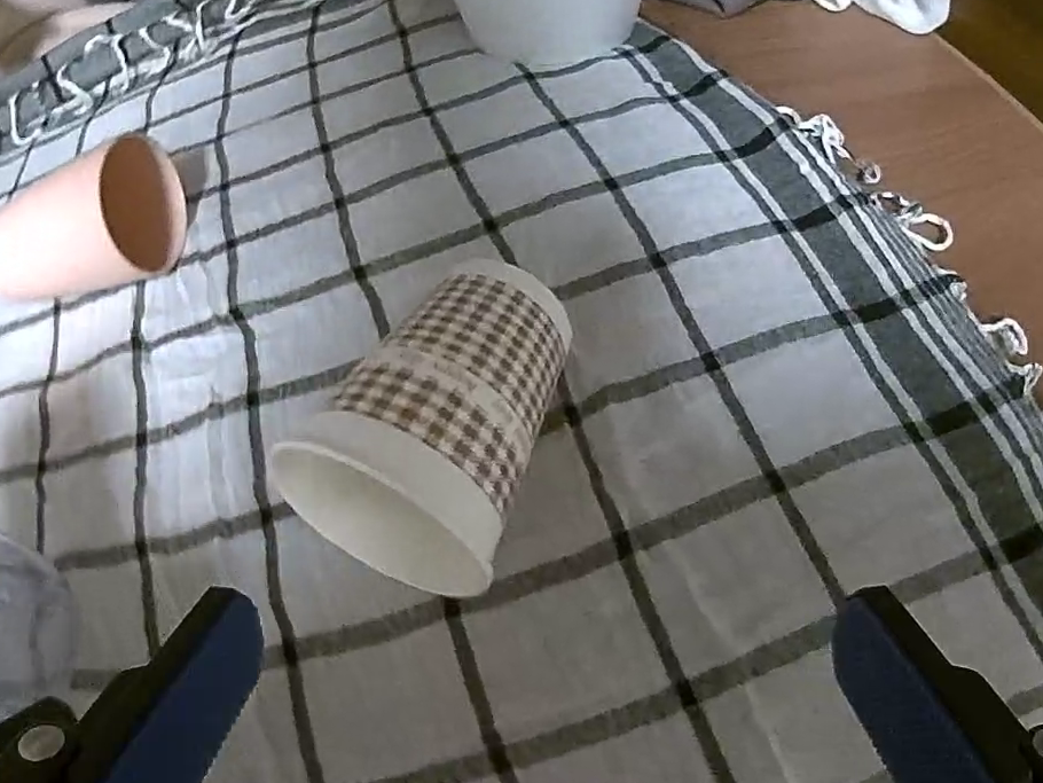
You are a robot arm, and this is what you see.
Would you mind estimating how wide the checked paper cup seen at [409, 466] is?
=> about 5.7 cm
How long is the checked paper cup seen at [409, 466] in actual size?
=> about 10.3 cm
Which one's nearer, the checked paper cup seen at [409, 466] or the pink cup seen at [104, 222]?
=> the checked paper cup
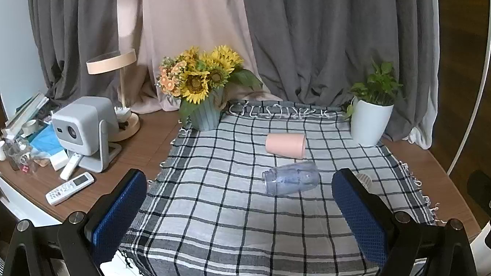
Which one's nearer, the white plant pot seen at [370, 118] or the blue vase seen at [204, 118]?
=> the white plant pot
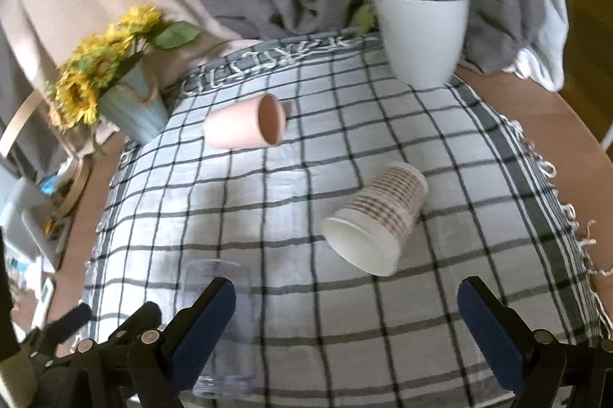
Which one's nearer, the blue vase seen at [132, 104] or the white plant pot seen at [421, 32]?
=> the white plant pot
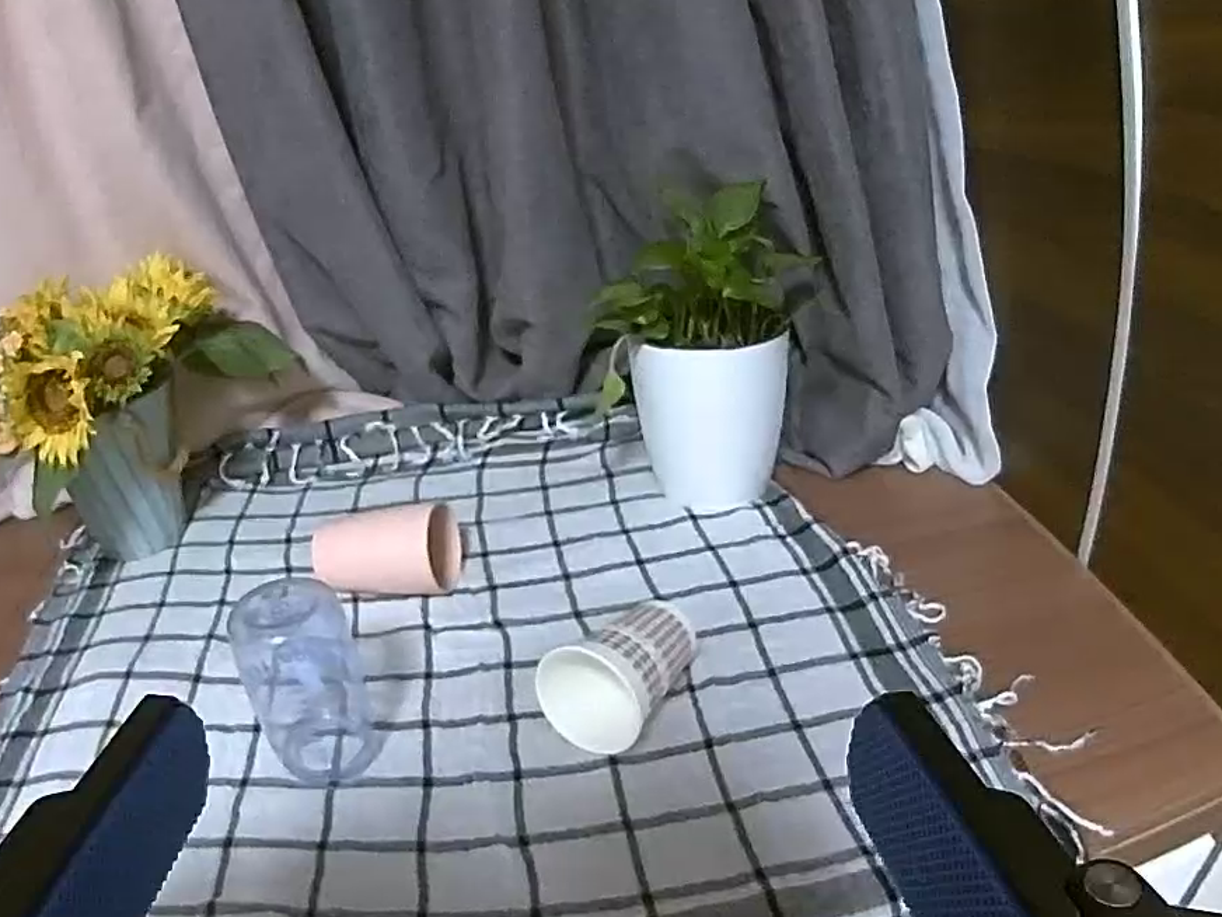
Which one's nearer, the pink cup seen at [386, 548] or the checked cloth seen at [502, 914]?
=> the checked cloth
